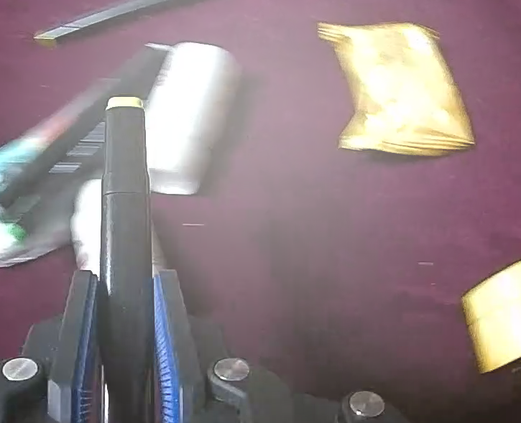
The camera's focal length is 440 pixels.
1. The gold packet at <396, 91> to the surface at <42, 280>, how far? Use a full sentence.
The gold packet at <396, 91> and the surface at <42, 280> are 0.200 metres apart.
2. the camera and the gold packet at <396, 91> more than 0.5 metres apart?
no
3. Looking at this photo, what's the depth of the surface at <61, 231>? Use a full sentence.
The range from the camera to the surface at <61, 231> is 0.208 metres.
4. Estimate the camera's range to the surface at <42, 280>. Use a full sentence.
The distance between the lens and the surface at <42, 280> is 0.208 metres.
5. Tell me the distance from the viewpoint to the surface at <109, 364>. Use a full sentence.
In this image, the depth of the surface at <109, 364> is roughly 0.097 metres.
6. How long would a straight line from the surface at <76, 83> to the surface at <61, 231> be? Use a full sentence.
The surface at <76, 83> and the surface at <61, 231> sit about 0.120 metres from each other.
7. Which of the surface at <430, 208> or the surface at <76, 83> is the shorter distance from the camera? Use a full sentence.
Measured from the camera, the closer of the surface at <430, 208> and the surface at <76, 83> is the surface at <430, 208>.
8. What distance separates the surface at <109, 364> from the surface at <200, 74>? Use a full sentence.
As the crow flies, the surface at <109, 364> to the surface at <200, 74> is 0.160 metres.
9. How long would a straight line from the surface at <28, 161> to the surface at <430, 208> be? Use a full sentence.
distance from the surface at <28, 161> to the surface at <430, 208> is roughly 0.194 metres
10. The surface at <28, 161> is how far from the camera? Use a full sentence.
Along the camera's viewing axis, the surface at <28, 161> is 0.193 metres out.
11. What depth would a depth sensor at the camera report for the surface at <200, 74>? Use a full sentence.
The distance from the camera to the surface at <200, 74> is 0.216 metres.
